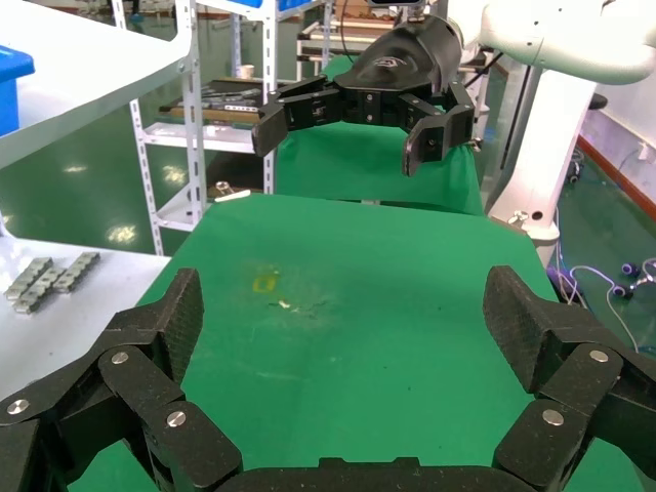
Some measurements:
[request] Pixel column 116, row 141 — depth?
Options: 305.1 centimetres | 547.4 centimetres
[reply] 305.1 centimetres
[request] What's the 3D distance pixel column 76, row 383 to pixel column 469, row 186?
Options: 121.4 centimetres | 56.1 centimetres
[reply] 121.4 centimetres
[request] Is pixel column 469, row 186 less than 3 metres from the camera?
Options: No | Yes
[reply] Yes
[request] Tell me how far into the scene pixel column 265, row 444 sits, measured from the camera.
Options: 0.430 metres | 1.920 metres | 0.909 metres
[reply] 0.430 metres
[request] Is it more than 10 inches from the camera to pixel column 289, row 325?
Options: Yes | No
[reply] Yes
